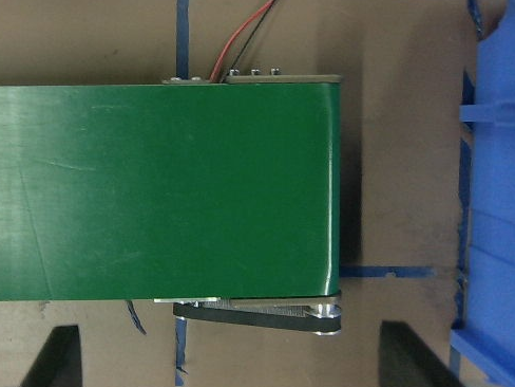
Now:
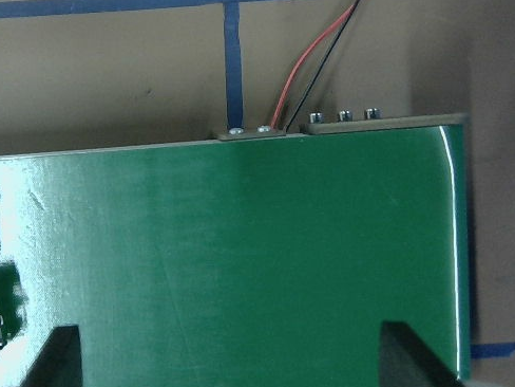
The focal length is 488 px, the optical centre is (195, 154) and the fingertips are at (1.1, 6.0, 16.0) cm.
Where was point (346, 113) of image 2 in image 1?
[256, 70]
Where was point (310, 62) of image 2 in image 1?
[241, 38]
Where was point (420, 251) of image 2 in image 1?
[304, 178]
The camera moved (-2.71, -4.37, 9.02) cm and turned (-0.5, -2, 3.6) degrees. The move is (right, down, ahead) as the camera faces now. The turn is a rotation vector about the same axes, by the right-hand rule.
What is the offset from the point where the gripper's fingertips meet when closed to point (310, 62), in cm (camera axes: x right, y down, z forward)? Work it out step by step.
Same point in image 1: (241, 38)
Lens distortion: small
Corrected for the turn = (241, 38) rotated by (0.5, 2, -3.6) degrees = (251, 30)
Shift in x = 251 - 310 = -59 px
Pixels from centre = 251 - 195 = 56 px
Depth = (focal length × move right - pixels from centre × move ahead) / shift = (488 × (-2.71) - 56 × 9.02) / (-59) = (-1322.48 - 505.12) / (-59) = -1827.6 / (-59) = 31.0 cm
Right of the camera = (x - centre x) × depth / focal length = (310 - 195) × 31.0 / 488 = 7.3 cm
Down from the camera = (y - centre y) × depth / focal length = (62 - 154) × 31.0 / 488 = -5.8 cm
Offset = (right, down, depth) - fingertips = (7.3, -5.8, 31.0) - (1.1, 6.0, 16.0) = (6.2, -11.8, 15.0) cm
If I closed now, would that point be between the fingertips? no
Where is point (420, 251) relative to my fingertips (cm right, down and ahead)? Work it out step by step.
Same point in image 1: (304, 178)
Lens distortion: small
Corrected for the turn = (304, 178) rotated by (0.5, 2, -3.6) degrees = (323, 166)
Shift in x = 323 - 420 = -97 px
Pixels from centre = 323 - 195 = 128 px
Depth = (focal length × move right - pixels from centre × move ahead) / shift = (488 × (-2.71) - 128 × 9.02) / (-97) = (-1322.48 - 1154.56) / (-97) = -2477.04 / (-97) = 25.5 cm
Right of the camera = (x - centre x) × depth / focal length = (420 - 195) × 25.5 / 488 = 11.8 cm
Down from the camera = (y - centre y) × depth / focal length = (251 - 154) × 25.5 / 488 = 5.1 cm
Offset = (right, down, depth) - fingertips = (11.8, 5.1, 25.5) - (1.1, 6.0, 16.0) = (10.7, -0.9, 9.5) cm
If I closed now, would that point be between the fingertips? no
